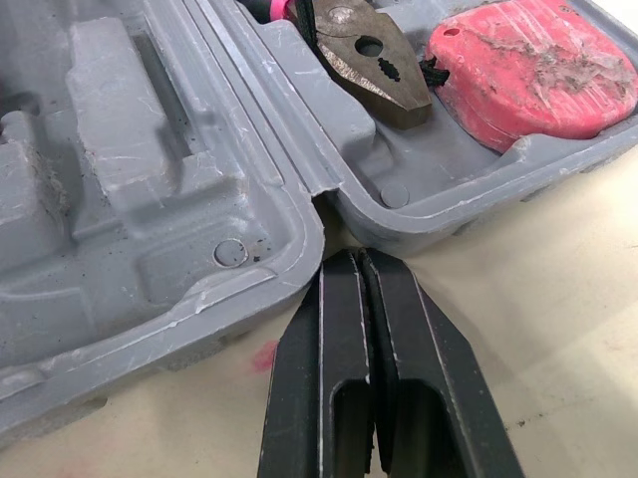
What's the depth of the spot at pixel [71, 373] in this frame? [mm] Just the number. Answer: 66
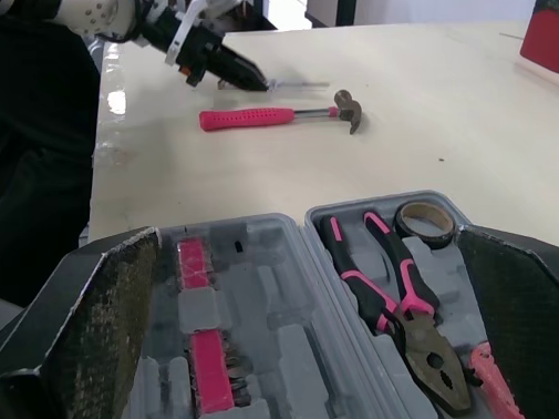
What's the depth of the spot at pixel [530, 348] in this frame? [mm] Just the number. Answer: 74
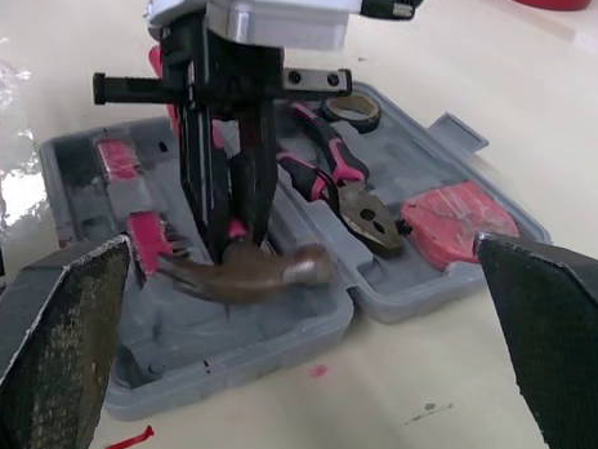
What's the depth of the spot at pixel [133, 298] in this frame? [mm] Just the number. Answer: 234
